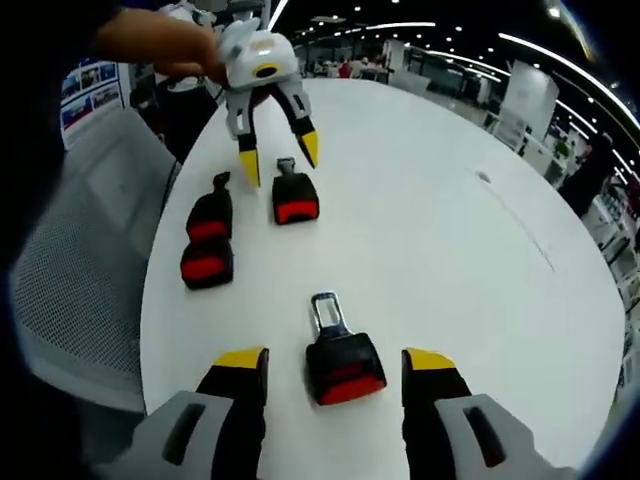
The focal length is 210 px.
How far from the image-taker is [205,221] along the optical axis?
20.0 cm

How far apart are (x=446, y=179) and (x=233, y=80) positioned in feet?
1.24

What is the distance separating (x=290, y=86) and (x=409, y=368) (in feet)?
0.98

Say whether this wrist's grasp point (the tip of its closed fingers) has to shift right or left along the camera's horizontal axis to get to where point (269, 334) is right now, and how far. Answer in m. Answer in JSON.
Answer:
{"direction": "left", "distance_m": 0.052}

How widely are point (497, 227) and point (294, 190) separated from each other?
32.2 centimetres

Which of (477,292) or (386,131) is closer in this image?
(477,292)

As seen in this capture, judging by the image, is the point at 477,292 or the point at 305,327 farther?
the point at 477,292

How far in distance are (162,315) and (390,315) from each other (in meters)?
0.23

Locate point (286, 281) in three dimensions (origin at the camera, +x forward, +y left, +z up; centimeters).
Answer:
(19.9, 3.8, -3.2)

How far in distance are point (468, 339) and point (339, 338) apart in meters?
0.13

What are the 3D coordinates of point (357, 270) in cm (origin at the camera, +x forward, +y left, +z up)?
(21.0, -3.1, -2.3)

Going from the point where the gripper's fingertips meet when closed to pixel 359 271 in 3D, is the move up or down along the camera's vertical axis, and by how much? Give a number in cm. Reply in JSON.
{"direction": "up", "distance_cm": 3.8}

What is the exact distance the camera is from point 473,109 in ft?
10.29

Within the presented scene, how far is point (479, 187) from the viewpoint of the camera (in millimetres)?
337

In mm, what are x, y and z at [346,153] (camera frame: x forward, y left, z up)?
(368, -38, 176)

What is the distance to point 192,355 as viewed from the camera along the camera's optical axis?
144 millimetres

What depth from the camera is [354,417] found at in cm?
12.4

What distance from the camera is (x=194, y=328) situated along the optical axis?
0.527 feet

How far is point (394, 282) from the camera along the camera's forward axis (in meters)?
0.20

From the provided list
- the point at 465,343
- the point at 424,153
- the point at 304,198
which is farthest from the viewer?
the point at 424,153

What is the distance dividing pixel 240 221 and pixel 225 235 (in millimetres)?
46

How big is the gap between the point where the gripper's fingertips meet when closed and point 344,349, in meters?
0.02

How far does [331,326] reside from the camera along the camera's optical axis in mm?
164

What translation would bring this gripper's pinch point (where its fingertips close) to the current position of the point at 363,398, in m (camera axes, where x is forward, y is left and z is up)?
(0.009, -0.025, -0.056)

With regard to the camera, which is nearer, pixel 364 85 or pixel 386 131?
pixel 386 131

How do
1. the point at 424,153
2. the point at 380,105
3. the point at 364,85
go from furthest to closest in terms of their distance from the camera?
the point at 364,85 > the point at 380,105 > the point at 424,153

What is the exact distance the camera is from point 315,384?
4.86 inches
